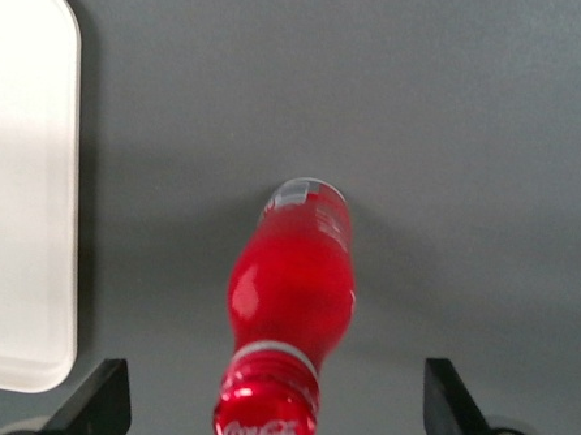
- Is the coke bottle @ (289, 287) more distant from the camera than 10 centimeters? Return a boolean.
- True
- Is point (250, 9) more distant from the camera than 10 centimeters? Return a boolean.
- True
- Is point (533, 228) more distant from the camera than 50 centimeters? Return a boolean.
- False
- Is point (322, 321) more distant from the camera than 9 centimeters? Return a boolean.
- True
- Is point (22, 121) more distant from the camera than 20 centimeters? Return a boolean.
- True
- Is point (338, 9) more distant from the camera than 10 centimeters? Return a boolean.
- True
